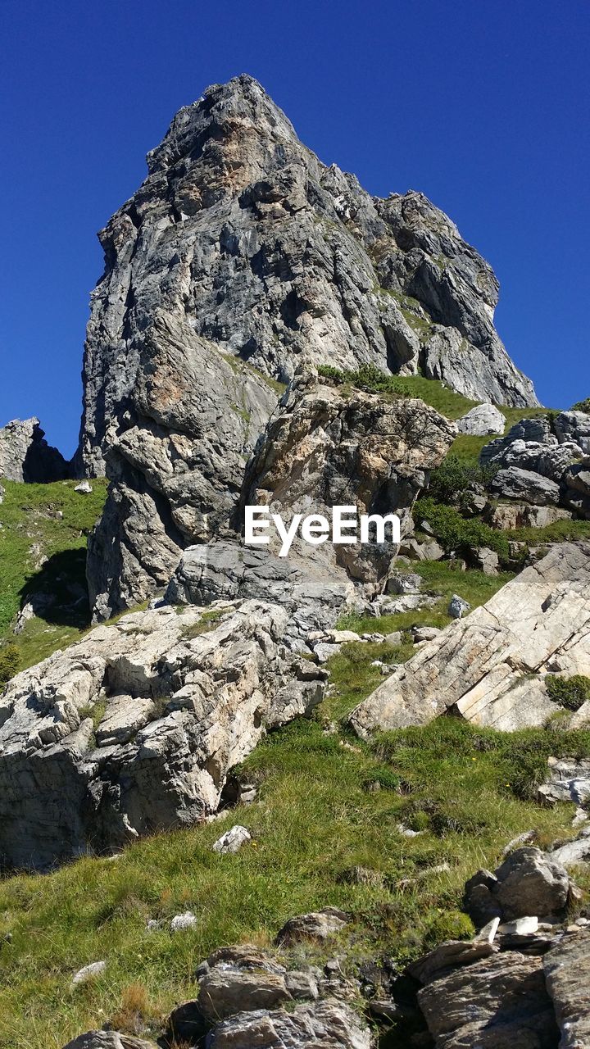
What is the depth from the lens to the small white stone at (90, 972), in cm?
649.6
